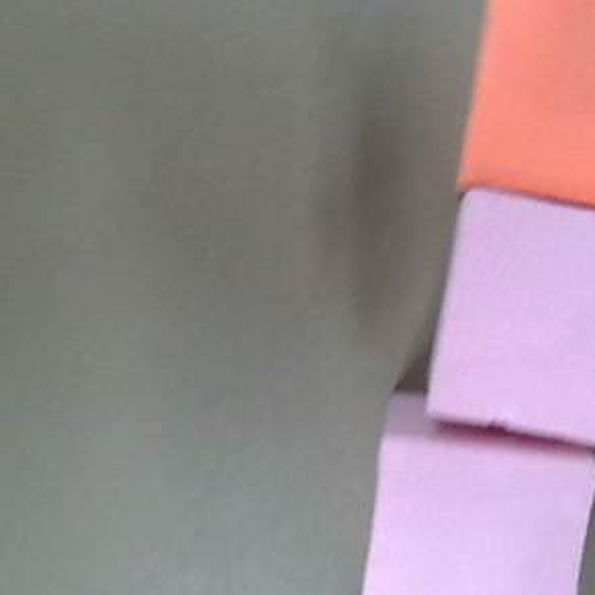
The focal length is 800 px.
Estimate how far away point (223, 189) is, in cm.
26.1
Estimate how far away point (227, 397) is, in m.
0.272
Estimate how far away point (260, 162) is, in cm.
25.9
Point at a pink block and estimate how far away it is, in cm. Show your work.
Pixel: (565, 295)
Edges: (541, 434), (582, 208)
Span in the image = √((582 − 541)² + (434 − 208)²) = 230 px
True span ≈ 5.8 cm
Depth = focal length × true span ÷ span in the image = 800 × 5.8 ÷ 230 = 20.2 cm
